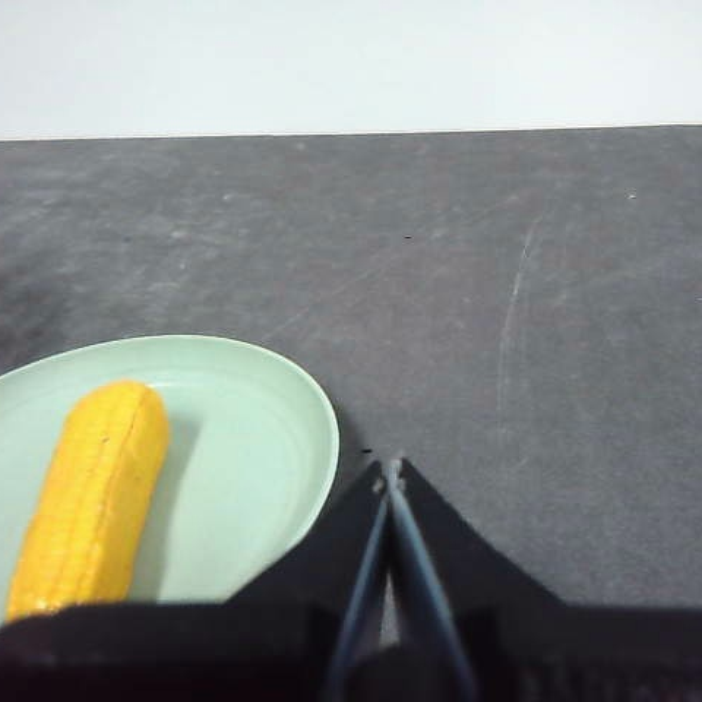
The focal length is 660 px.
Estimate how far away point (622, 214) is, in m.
0.528
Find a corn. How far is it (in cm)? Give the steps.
Location: (81, 540)
Opposite edges: (43, 491), (144, 522)
Size in pixels = sqrt((144 - 43)^2 + (522 - 491)^2) = 106 px
Actual size: about 3.8 cm
Distance from the camera = focal length * actual size / size in pixels = 660 * 3.8 / 106 = 23.7 cm
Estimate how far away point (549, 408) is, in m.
0.333
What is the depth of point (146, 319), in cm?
42.3
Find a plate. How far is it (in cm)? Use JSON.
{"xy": [250, 464], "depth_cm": 30.2}
